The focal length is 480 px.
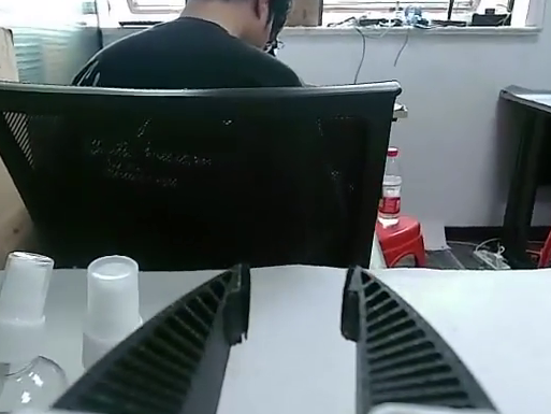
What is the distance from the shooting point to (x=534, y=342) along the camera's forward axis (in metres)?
0.39

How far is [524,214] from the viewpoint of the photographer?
2004 millimetres

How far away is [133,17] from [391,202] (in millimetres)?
1481

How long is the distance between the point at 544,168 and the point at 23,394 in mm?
2120

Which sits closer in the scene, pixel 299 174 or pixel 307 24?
pixel 299 174

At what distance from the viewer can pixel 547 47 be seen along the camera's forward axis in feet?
6.51

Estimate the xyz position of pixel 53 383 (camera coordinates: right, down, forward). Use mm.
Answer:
(-104, 83, 231)

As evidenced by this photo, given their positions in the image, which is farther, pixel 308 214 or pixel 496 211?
pixel 496 211

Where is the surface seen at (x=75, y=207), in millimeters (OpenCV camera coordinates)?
(-261, 0, 640)

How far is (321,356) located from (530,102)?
5.929ft

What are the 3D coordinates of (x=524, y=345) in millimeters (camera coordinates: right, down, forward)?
(199, 110, 386)

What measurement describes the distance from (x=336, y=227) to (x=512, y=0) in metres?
1.84

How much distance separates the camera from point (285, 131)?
0.56 meters

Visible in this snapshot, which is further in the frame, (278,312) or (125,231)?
(125,231)

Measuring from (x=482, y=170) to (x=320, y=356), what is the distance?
6.478 feet

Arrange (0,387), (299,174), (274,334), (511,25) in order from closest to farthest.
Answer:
1. (0,387)
2. (274,334)
3. (299,174)
4. (511,25)

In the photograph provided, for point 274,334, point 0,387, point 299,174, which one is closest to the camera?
point 0,387

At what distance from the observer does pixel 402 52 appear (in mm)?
1992

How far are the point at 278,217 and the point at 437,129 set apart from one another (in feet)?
5.37

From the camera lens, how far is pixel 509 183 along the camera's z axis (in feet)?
7.03

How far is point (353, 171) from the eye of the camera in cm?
60.9

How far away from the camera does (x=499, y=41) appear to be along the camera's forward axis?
197.1 cm

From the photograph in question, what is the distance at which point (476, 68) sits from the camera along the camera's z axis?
6.560 feet
